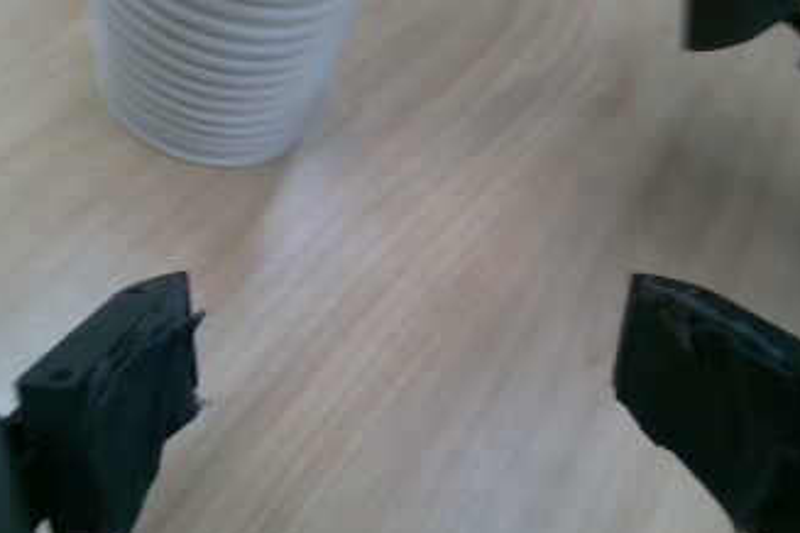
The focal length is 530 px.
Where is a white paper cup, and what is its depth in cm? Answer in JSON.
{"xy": [214, 67], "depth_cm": 13.5}
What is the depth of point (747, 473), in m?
0.060
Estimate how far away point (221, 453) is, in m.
0.141
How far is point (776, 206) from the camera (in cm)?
27.2
